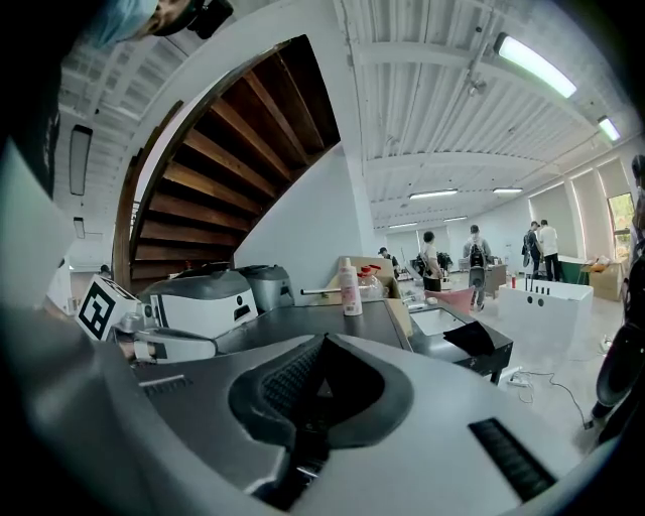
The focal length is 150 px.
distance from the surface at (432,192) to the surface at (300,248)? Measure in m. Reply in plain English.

About 3.24m.

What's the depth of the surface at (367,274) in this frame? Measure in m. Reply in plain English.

Roughly 0.96m.

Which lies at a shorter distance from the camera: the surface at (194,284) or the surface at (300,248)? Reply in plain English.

It's the surface at (194,284).

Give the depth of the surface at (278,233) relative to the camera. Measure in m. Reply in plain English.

Its depth is about 1.79m.

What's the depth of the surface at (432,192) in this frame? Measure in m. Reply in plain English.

2.85m, roughly.

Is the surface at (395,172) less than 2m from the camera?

No

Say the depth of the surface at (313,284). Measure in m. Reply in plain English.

The depth is 1.75m.

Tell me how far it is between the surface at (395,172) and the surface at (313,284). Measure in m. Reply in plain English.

My estimate is 2.61m.

